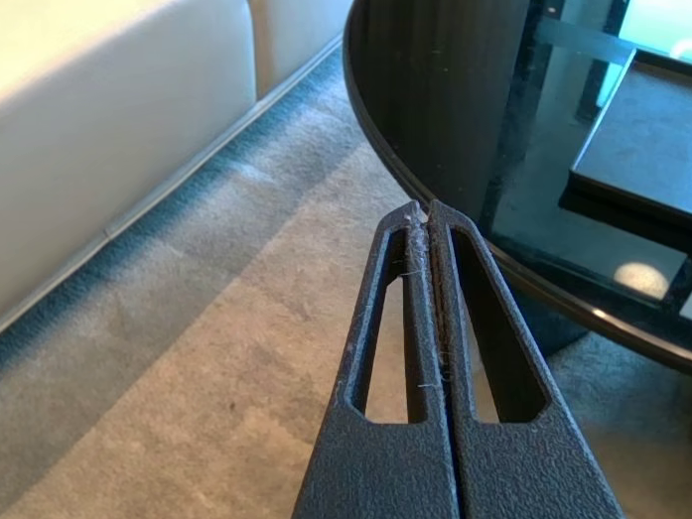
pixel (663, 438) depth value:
87 centimetres.
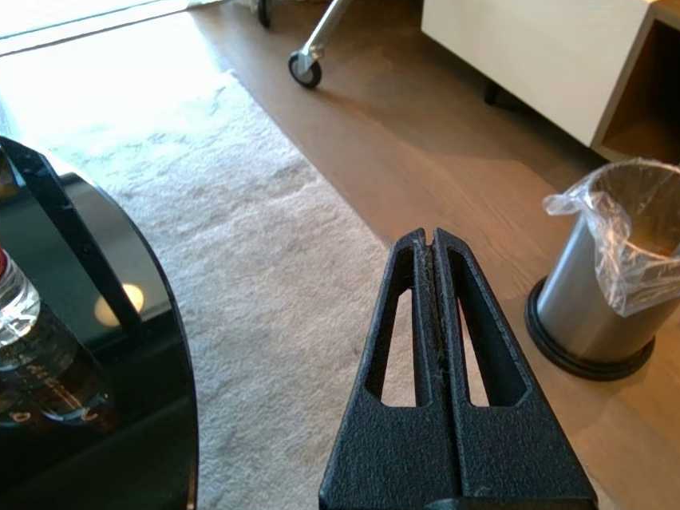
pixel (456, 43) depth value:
134 centimetres.
